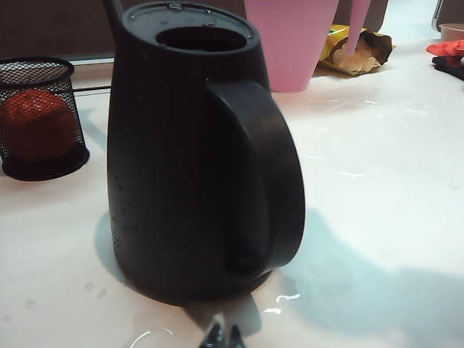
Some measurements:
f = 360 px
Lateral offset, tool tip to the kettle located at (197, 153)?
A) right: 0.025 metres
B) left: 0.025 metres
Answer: B
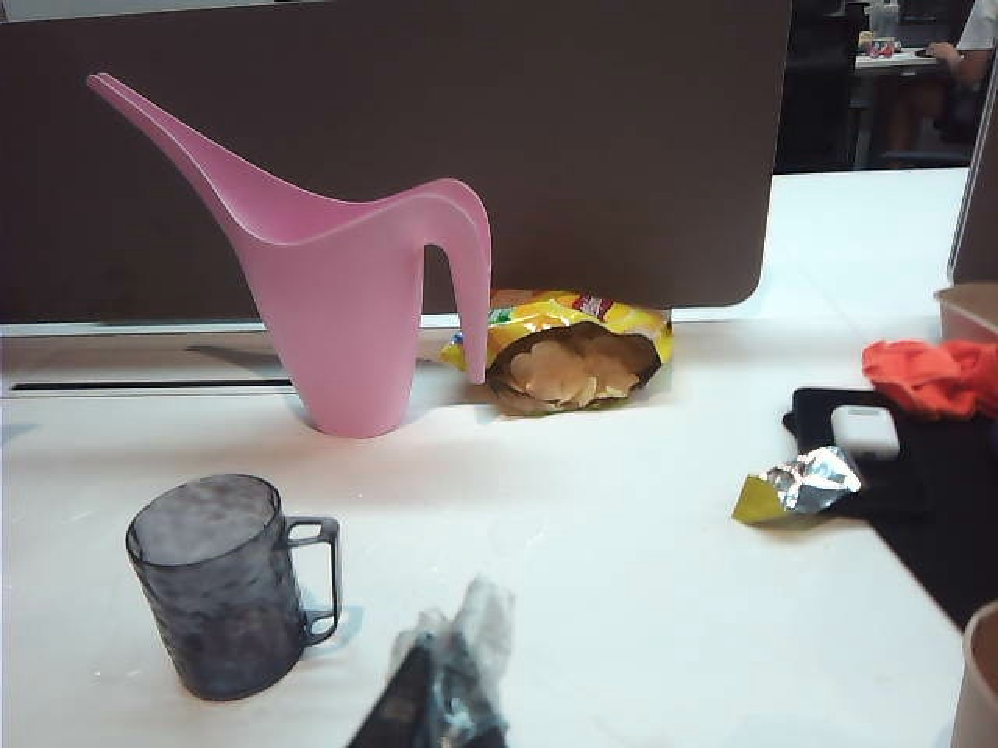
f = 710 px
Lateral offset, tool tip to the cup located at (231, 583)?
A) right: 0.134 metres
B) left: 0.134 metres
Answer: B
